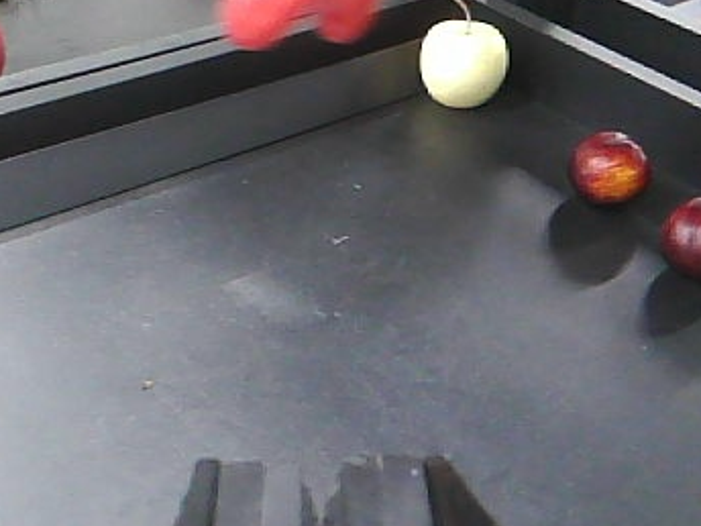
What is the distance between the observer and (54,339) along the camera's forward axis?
0.67 meters

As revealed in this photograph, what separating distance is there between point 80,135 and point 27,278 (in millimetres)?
149

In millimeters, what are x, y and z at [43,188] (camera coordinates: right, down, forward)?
(-237, -57, 769)

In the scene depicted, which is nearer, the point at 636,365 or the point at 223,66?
the point at 636,365

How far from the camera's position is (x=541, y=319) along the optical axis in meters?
0.72

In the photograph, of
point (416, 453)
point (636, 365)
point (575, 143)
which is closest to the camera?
point (416, 453)

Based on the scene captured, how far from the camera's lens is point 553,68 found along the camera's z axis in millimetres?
950

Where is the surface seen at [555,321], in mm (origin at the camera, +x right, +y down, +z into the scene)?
(145, 42, 719)

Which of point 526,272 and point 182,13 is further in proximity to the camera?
point 182,13

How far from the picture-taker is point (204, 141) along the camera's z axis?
2.776 feet

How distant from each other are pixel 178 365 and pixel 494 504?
22.0 centimetres

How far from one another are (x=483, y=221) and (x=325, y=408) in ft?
0.83

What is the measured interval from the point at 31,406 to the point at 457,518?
21.79 inches

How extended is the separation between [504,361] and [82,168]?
360 millimetres

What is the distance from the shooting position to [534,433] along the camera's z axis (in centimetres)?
62.8

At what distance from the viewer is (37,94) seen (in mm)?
788

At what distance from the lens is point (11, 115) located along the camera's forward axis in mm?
764

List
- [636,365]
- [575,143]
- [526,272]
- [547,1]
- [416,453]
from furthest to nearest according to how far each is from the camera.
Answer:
[547,1] → [575,143] → [526,272] → [636,365] → [416,453]

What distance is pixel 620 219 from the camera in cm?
83.0

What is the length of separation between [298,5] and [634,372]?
1.549 ft

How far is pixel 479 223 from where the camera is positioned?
812 millimetres

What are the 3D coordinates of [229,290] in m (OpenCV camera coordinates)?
(-0.087, 0.020, 0.718)

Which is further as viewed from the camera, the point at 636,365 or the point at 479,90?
the point at 479,90
